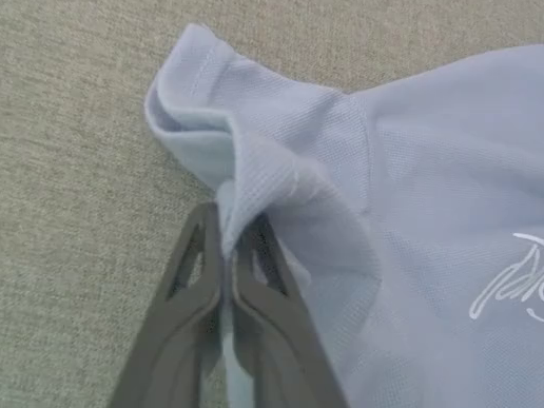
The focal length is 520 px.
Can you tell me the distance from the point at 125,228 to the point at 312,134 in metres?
0.071

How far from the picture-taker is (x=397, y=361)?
0.169 metres

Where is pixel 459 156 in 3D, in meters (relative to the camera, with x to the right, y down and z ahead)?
(0.074, -0.019, 0.209)

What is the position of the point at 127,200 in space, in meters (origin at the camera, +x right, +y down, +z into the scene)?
(-0.045, -0.001, 0.158)

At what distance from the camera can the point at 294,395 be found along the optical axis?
6.7cm

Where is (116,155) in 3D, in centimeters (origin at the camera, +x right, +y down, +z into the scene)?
(-4.9, -1.5, 16.0)

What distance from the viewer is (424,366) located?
176 mm

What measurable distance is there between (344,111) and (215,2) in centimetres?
6.5

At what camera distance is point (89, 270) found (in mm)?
149

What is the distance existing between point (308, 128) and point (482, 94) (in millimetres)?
102

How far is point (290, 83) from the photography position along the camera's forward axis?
18.3 centimetres

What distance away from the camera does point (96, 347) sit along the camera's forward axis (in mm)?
146

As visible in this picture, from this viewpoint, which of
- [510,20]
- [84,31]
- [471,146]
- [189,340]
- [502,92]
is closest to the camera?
[189,340]

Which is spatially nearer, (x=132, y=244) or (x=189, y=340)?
(x=189, y=340)

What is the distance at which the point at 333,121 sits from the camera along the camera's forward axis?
18.8cm

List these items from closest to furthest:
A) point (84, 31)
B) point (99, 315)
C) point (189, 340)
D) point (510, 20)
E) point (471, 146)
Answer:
1. point (189, 340)
2. point (99, 315)
3. point (84, 31)
4. point (471, 146)
5. point (510, 20)

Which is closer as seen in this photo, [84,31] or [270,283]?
[270,283]

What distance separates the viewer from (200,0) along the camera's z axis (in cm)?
19.2

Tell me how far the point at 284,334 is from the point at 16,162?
0.362 ft

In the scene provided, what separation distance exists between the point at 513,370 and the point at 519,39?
179 mm

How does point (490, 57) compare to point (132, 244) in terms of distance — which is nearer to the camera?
point (132, 244)

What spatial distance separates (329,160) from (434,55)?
0.311 ft

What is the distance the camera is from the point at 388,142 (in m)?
0.199
